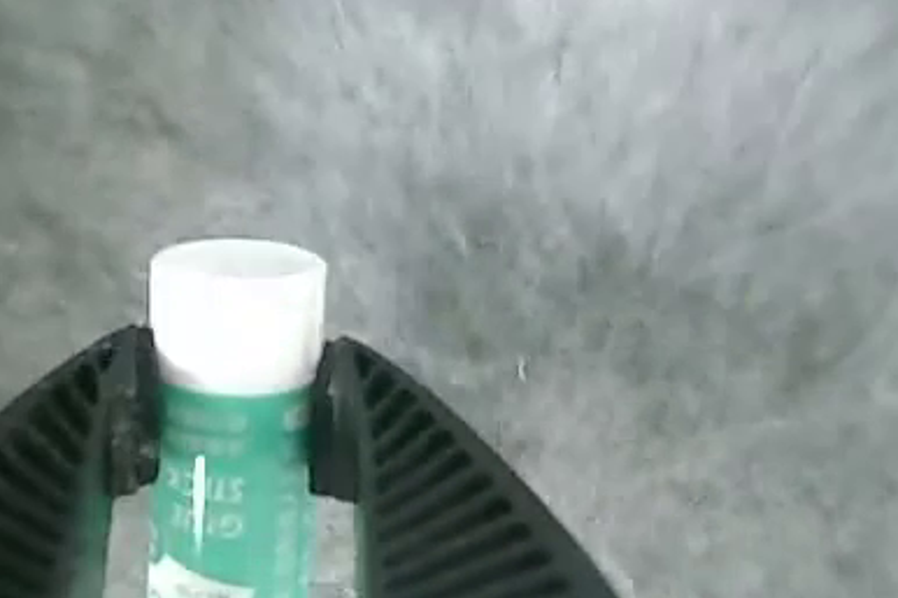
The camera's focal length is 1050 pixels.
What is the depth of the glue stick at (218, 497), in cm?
12.3
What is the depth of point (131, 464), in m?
0.12
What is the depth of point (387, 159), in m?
0.19
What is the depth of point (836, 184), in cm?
18.9
